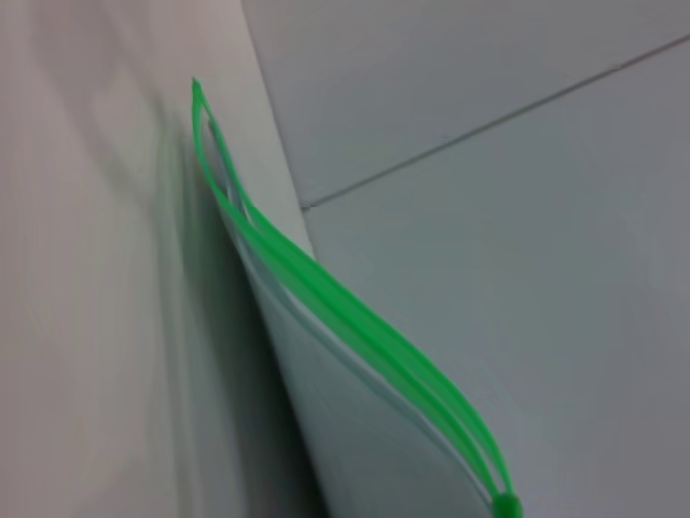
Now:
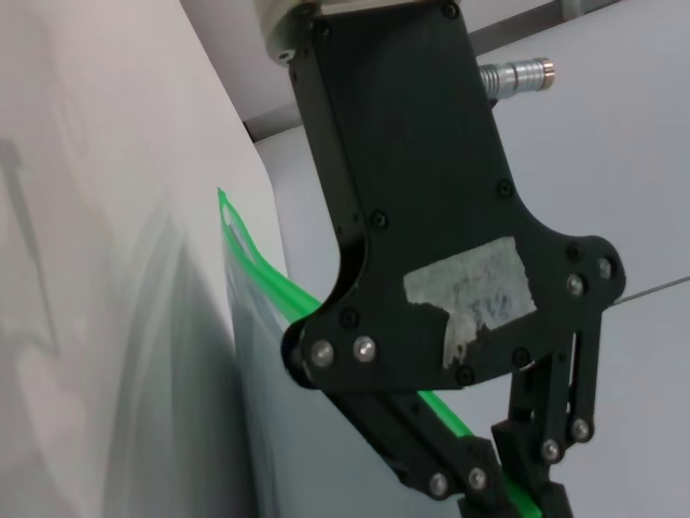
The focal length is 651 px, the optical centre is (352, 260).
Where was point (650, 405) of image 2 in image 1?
[634, 173]
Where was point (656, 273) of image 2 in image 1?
[642, 43]
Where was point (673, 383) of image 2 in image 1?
[657, 150]
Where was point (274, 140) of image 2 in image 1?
out of view
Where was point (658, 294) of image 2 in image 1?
[644, 64]
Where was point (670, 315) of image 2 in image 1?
[655, 84]
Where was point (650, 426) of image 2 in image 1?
[634, 193]
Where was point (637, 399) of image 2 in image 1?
[622, 169]
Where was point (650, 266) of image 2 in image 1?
[637, 36]
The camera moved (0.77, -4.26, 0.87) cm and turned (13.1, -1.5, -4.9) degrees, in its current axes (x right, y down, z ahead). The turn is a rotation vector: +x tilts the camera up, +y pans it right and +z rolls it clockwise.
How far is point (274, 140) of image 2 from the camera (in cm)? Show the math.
Same point in image 1: out of view, so can't triangulate
Estimated depth ≈ 89.4 cm
